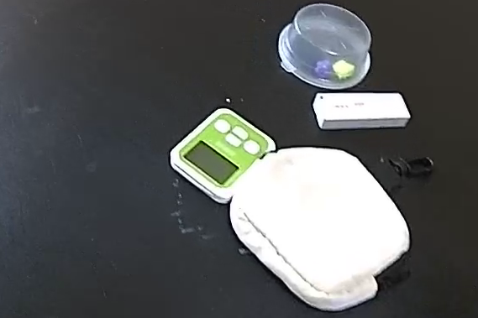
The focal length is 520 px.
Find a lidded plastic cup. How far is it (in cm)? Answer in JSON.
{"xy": [326, 43], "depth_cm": 30.3}
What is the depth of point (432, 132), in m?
0.317
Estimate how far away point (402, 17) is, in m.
0.377
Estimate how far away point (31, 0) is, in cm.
30.4
